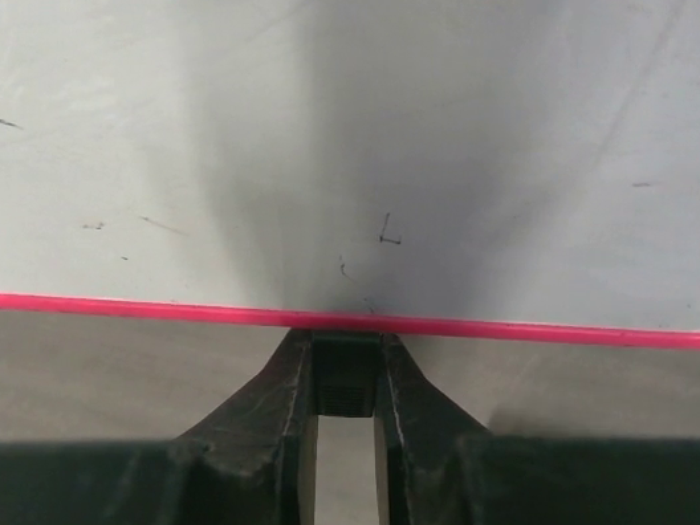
**From the viewpoint of this shot, is pixel (97, 249) under 0.07 meters away? (Y/N)**
N

**From pixel (378, 260), how far is pixel (516, 265), in m? Tell me briefly.**
About 0.033 meters apart.

**how far between pixel (573, 220) and pixel (647, 52)
Answer in m. Tell me briefly.**
0.038 meters or so.

**Depth-wise, pixel (647, 52) or pixel (516, 265): which comes first? Tell me briefly.**
Pixel (647, 52).

**I'd like the distance from the camera to pixel (378, 260). Answer in m. Tell me briefly.**
Close to 0.139 meters.

**How far does pixel (97, 249) sit from pixel (558, 123), in m? Tell me briefly.**
Looks like 0.115 meters.

